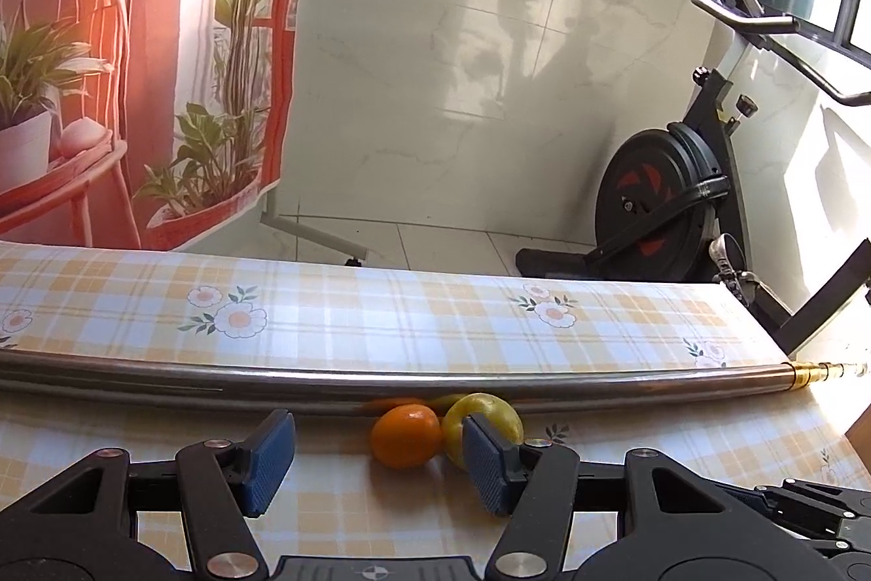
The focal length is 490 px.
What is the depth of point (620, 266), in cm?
123.8
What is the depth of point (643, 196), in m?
1.146
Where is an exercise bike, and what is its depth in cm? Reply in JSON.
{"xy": [671, 218], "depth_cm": 102.6}
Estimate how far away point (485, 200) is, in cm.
146.8
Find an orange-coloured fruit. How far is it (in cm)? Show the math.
Location: (405, 437)
Edge pixels: (371, 445), (440, 428)
Size in the image = sqrt((440 - 371)^2 + (445 - 428)^2) = 71 px
Actual size: about 3.9 cm
Depth = focal length * actual size / size in the image = 490 * 3.9 / 71 = 26.9 cm
